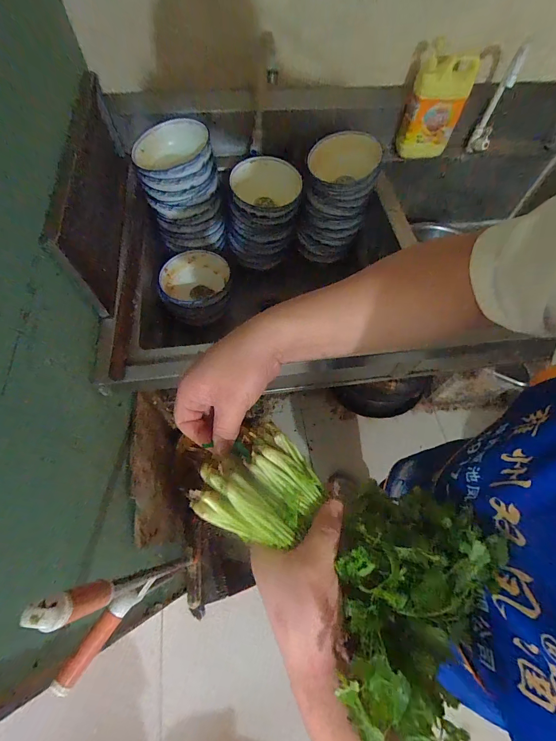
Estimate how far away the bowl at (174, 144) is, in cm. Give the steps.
Edge pixels: (131, 158), (209, 133)
True size ≈ 21.1 cm
Size in the image = √((209 − 131)² + (158 − 133)²) = 82 px
Focal length ≈ 320 px
Distance from the camera = focal length × true size ÷ size in the image = 320 × 21.1 ÷ 82 = 82.3 cm
